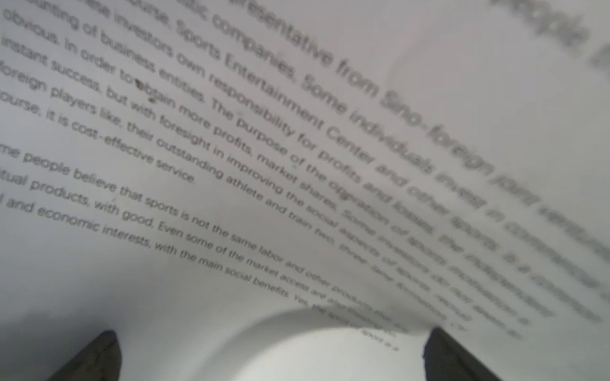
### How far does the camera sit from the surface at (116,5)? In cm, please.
Approx. 5.9 centimetres

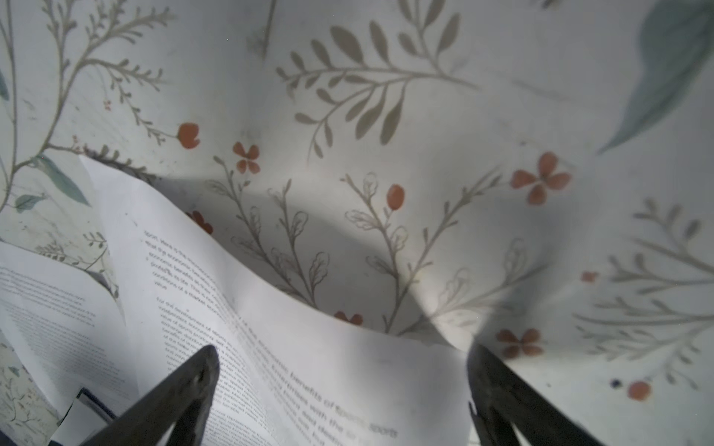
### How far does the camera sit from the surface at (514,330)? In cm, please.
Approx. 8.5 centimetres

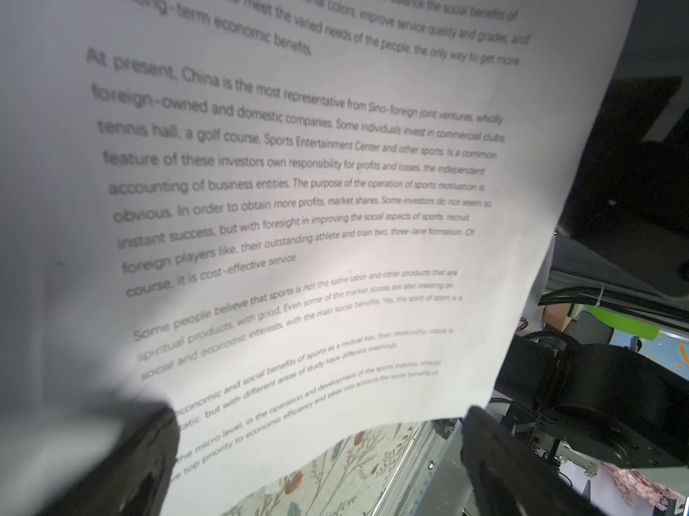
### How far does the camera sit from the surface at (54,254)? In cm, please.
Approx. 5.9 centimetres

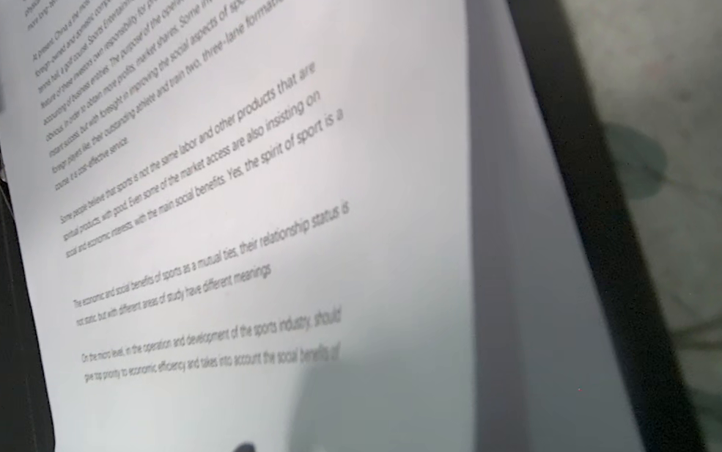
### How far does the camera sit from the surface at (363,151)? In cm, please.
Approx. 10.2 centimetres

